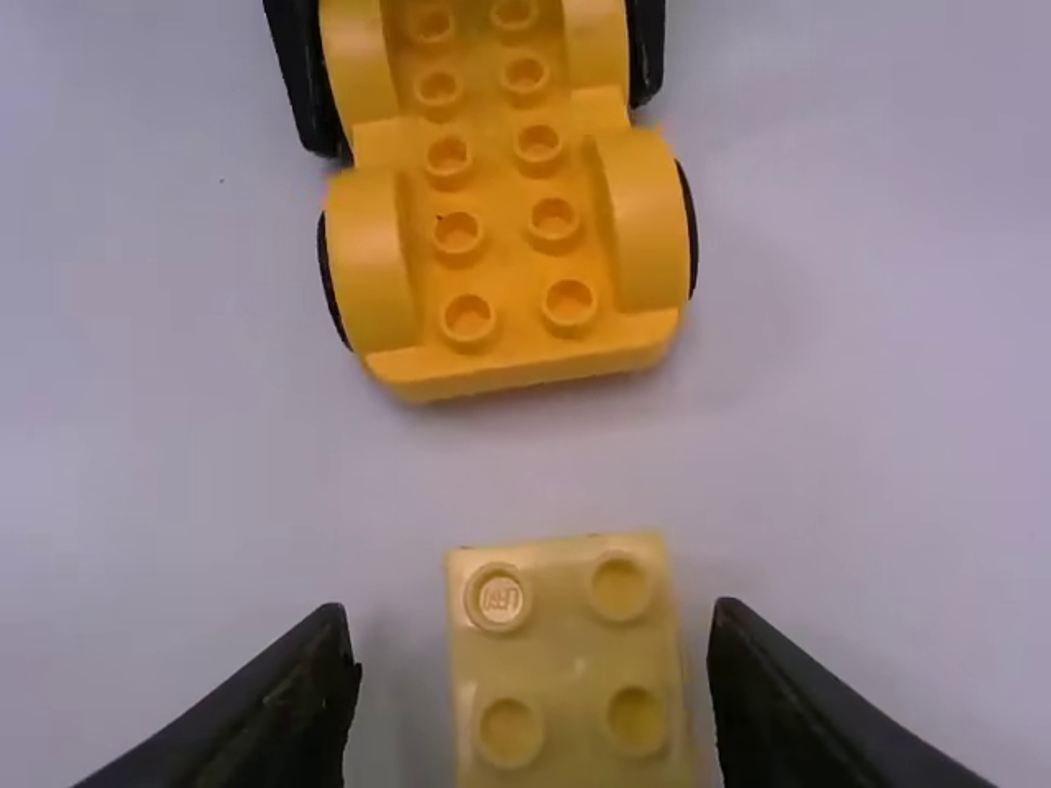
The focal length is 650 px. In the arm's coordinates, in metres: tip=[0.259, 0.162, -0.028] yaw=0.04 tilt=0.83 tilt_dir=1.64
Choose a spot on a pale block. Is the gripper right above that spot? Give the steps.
Pale block: pixel (562, 632)
Where the gripper would land: (532, 637)
Offset right in the image ≈ 0.004 m
Offset up in the image ≈ 0.001 m
Image right, in the arm's axes = (cos(yaw), sin(yaw)) = (cos(0.04), sin(0.04)) = (0.999, 0.040)
Image up, in the arm's axes = (-sin(yaw), cos(yaw)) = (-0.040, 0.999)
Move = offset right · image right + offset up · image up = 0.004 · (0.999, 0.040) + 0.001 · (-0.040, 0.999) = (0.004, 0.001) m
Goal = tip + move = (0.259, 0.162) + (0.004, 0.001) = (0.263, 0.163) m
Length of the move = √(0.004² + 0.001²) = 0.004 m
Lined up (within 0.02 m)? 0.004 < 0.02, so yes
